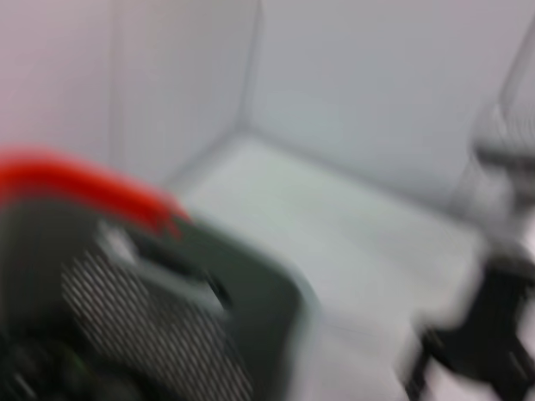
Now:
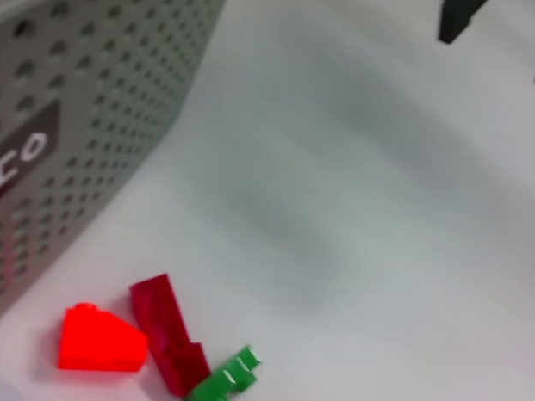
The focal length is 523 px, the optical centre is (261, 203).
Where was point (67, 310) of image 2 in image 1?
out of view
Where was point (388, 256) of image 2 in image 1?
out of view
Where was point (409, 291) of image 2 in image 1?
out of view
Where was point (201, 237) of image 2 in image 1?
out of view
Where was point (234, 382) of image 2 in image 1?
out of view
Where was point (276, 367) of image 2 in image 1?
out of view
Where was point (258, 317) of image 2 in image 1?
out of view
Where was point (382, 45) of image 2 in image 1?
[368, 334]
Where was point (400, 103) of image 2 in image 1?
[389, 386]
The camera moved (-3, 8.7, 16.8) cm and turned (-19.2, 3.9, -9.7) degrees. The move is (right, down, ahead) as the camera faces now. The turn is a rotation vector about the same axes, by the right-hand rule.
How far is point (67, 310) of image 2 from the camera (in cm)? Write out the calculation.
In image 1: out of view, so can't triangulate
Estimated depth ~ 20.1 cm
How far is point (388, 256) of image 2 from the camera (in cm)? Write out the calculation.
In image 1: out of view, so can't triangulate
Estimated depth ~ 29.6 cm
